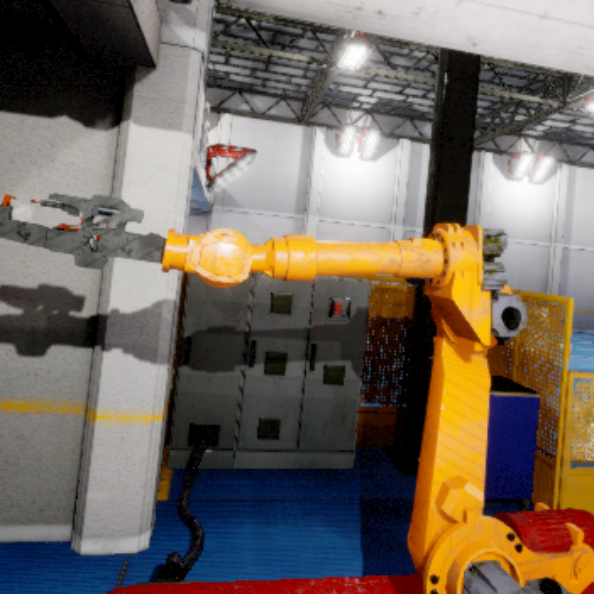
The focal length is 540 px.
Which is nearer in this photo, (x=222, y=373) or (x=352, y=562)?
(x=352, y=562)

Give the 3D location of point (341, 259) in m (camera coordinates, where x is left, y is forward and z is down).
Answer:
(-0.18, 2.16, -0.16)

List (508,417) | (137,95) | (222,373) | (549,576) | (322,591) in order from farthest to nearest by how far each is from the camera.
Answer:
(222,373) > (508,417) > (137,95) > (322,591) > (549,576)

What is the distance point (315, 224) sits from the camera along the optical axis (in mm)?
22990

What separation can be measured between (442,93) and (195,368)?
174 inches

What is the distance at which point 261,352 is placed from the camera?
6252 millimetres

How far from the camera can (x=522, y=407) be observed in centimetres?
553

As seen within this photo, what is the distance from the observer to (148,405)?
452cm

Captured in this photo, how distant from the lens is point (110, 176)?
452 cm

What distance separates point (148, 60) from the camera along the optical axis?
13.4 feet

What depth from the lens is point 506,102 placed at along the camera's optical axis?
19824 mm

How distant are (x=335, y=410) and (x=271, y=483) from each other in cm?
104

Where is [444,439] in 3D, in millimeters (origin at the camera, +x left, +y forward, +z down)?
(-701, 2573, 653)

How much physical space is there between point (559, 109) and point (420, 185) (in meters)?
7.88

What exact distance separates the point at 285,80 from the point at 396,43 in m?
6.28

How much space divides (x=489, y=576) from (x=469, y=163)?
518cm

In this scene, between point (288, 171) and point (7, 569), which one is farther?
point (288, 171)

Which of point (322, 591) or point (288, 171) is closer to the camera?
point (322, 591)

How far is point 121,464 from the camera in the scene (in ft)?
14.9

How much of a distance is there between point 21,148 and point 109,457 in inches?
99.2

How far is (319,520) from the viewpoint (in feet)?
17.4

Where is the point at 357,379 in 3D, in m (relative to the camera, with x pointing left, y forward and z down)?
(-0.74, 6.42, 0.93)

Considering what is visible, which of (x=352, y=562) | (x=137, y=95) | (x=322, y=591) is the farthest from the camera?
(x=352, y=562)
